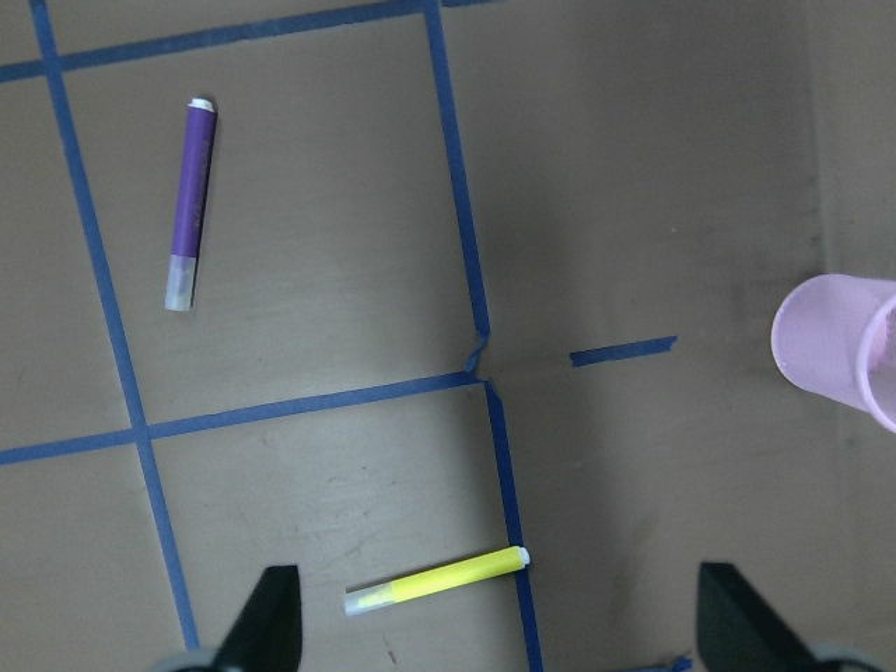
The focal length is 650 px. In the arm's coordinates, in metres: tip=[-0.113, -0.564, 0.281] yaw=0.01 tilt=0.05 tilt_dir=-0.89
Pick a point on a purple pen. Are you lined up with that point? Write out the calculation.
Purple pen: pixel (200, 111)
Spot straight below the gripper: (457, 363)
Gap right in the picture ≈ -0.159 m
Gap up in the picture ≈ 0.164 m
Picture right, in the arm's axes = (cos(yaw), sin(yaw)) = (cos(0.01), sin(0.01)) = (1.000, 0.010)
Picture up, in the arm's axes = (-sin(yaw), cos(yaw)) = (-0.010, 1.000)
Move = gap right * picture right + gap up * picture up = -0.159 * (1.000, 0.010) + 0.164 * (-0.010, 1.000) = (-0.161, 0.162) m
Goal = tip + move = (-0.113, -0.564) + (-0.161, 0.162) = (-0.274, -0.402) m
Length of the move = sqrt((-0.161)^2 + 0.162^2) = 0.228 m
Lined up (within 0.02 m)? 0.228 >= 0.02, so no
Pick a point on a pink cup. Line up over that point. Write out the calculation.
Pink cup: pixel (835, 322)
Spot straight below the gripper: (457, 363)
Gap right in the picture ≈ 0.219 m
Gap up in the picture ≈ 0.034 m
Picture right, in the arm's axes = (cos(yaw), sin(yaw)) = (cos(0.01), sin(0.01)) = (1.000, 0.010)
Picture up, in the arm's axes = (-sin(yaw), cos(yaw)) = (-0.010, 1.000)
Move = gap right * picture right + gap up * picture up = 0.219 * (1.000, 0.010) + 0.034 * (-0.010, 1.000) = (0.219, 0.036) m
Goal = tip + move = (-0.113, -0.564) + (0.219, 0.036) = (0.106, -0.528) m
Length of the move = sqrt(0.219^2 + 0.036^2) = 0.222 m
Already lined up (within 0.02 m)? 0.222 >= 0.02, so no
